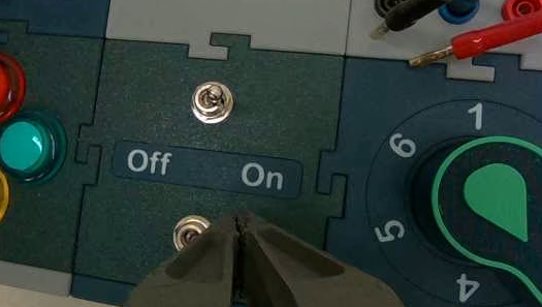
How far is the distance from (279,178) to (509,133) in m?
0.084

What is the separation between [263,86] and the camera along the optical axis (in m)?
0.175

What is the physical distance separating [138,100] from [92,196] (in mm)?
44

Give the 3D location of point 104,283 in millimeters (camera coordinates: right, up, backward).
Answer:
(-68, -53, -172)

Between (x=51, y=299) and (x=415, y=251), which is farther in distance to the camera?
(x=51, y=299)

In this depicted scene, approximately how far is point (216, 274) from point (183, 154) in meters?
0.091

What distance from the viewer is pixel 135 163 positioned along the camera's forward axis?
0.572ft

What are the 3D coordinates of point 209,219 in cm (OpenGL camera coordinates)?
(-2.5, -2.6, -17.2)

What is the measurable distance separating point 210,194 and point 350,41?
8.1 centimetres

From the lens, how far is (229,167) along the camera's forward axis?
17.3 cm

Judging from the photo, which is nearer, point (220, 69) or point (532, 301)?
point (532, 301)

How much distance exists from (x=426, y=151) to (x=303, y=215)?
5.1cm

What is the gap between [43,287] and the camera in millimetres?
172

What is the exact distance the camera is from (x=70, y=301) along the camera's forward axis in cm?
25.8

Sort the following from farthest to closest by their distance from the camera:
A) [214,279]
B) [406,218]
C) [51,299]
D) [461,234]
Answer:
[51,299] → [406,218] → [461,234] → [214,279]

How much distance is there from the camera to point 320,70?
0.174m

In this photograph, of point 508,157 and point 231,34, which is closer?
point 508,157

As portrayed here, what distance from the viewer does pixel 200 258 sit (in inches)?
3.83

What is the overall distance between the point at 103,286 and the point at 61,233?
0.094 feet

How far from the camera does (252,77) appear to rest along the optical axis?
17.5 cm

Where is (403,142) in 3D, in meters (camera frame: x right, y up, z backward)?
(0.048, 0.004, -0.172)

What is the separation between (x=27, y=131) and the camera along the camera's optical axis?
0.168 meters

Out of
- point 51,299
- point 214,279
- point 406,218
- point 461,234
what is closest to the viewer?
point 214,279
